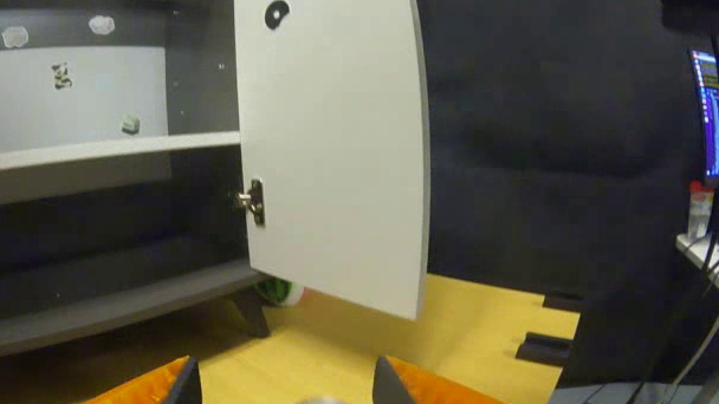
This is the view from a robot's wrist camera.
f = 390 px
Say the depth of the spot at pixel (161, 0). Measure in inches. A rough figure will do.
21 in.

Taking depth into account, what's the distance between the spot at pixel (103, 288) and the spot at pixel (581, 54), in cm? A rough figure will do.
156 cm.

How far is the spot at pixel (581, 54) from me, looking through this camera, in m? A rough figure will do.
1.13 m.

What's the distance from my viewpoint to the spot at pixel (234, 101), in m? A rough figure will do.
0.45 m.

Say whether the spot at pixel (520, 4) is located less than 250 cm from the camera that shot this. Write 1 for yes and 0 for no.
1

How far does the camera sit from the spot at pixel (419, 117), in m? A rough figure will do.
0.30 m.

